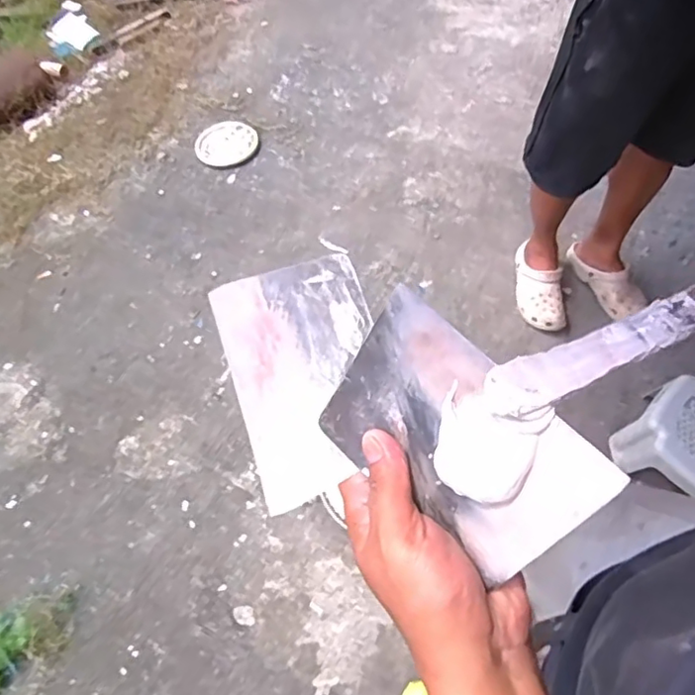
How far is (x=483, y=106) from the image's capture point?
81.50 inches

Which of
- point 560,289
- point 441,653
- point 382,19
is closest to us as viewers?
point 441,653

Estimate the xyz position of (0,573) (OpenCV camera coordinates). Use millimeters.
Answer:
(-764, 498, 1304)

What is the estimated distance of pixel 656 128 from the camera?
1183mm

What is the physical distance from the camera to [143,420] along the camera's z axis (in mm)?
1486

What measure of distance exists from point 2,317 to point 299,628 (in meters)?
1.215

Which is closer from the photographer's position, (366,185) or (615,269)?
(615,269)

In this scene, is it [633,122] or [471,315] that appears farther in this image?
[471,315]

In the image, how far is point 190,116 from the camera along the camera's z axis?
2.111 metres

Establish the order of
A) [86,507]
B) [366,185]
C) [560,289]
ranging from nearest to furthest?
[86,507] → [560,289] → [366,185]

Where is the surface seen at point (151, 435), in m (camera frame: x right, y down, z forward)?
(-0.485, 0.217, 1.468)

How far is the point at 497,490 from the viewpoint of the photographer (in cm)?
27.8

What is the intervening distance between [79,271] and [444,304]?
1080 mm

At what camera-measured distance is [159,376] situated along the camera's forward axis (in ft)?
5.120

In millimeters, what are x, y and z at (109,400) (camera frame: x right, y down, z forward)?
(-614, 137, 1526)

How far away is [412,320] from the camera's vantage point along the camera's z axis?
1.009ft

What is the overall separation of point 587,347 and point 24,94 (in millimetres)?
2326

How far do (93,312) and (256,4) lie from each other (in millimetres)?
1586

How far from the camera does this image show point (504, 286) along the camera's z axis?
1675 millimetres

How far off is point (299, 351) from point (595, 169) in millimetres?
1095

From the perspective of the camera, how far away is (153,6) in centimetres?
241.9

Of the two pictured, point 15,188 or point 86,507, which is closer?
point 86,507

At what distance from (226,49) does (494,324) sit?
1.574 meters
